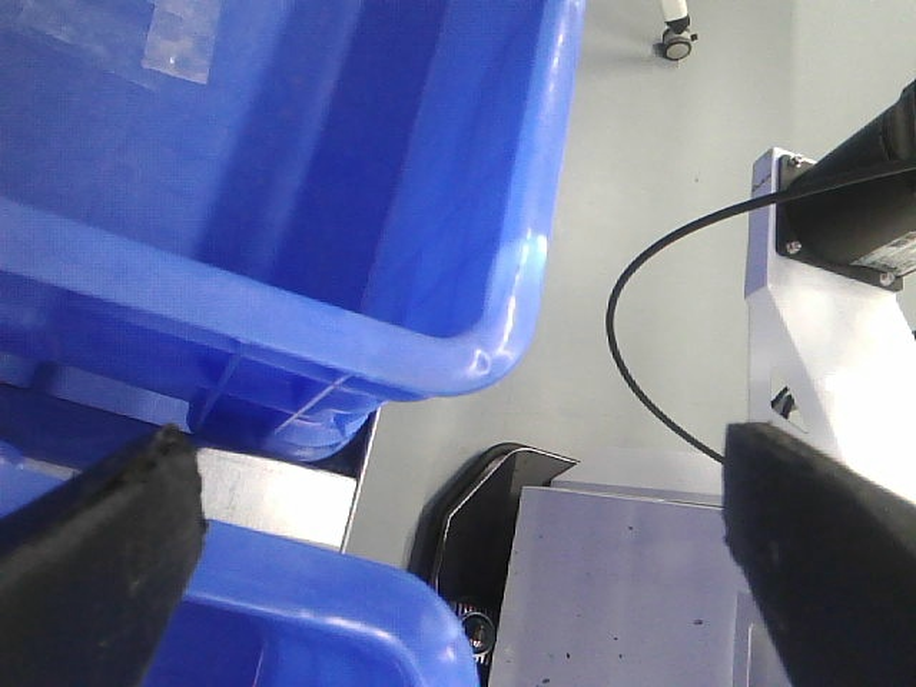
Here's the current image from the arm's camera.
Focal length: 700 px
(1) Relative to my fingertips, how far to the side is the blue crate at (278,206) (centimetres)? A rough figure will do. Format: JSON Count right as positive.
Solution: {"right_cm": -9}
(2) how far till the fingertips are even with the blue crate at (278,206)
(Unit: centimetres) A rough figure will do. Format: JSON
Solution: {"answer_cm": 27}
